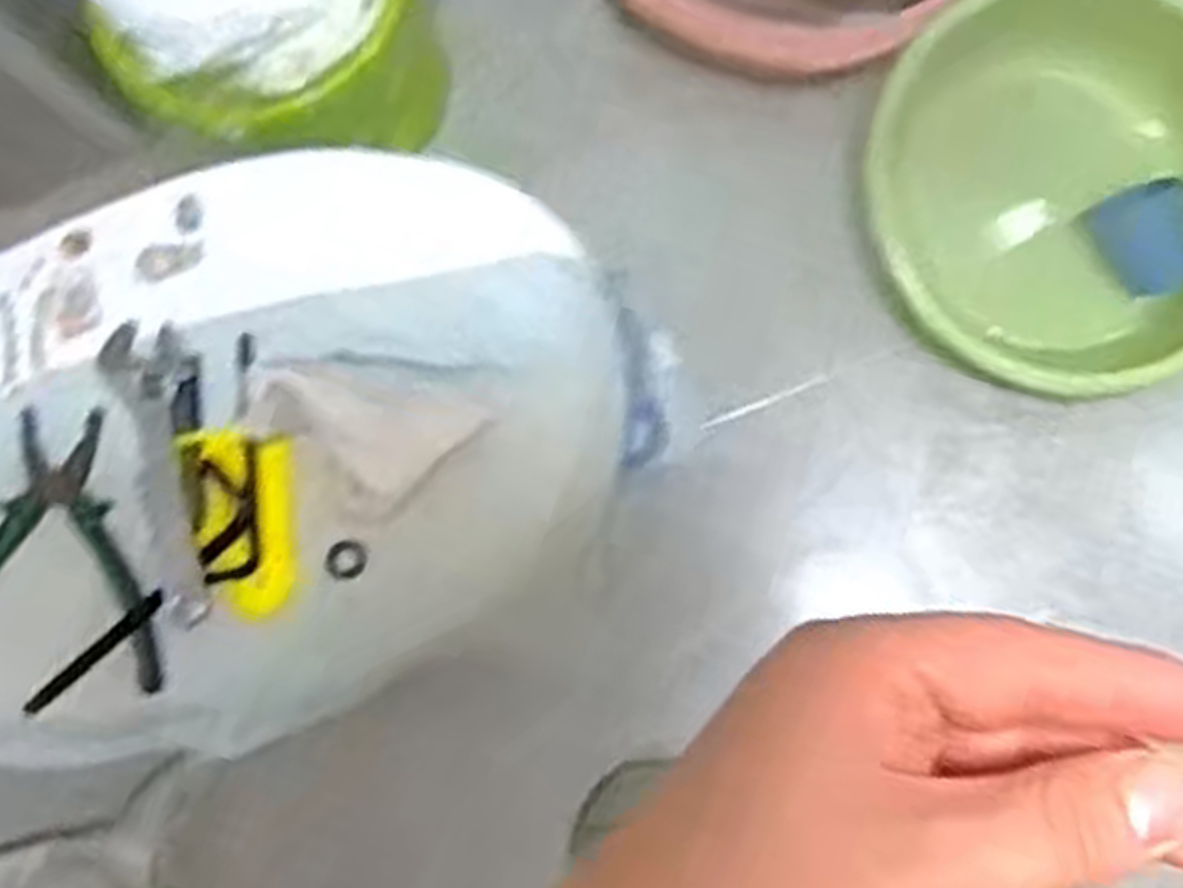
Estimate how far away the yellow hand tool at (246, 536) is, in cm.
88.5
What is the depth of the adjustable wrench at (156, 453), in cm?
89.6
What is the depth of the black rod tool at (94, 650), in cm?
85.9
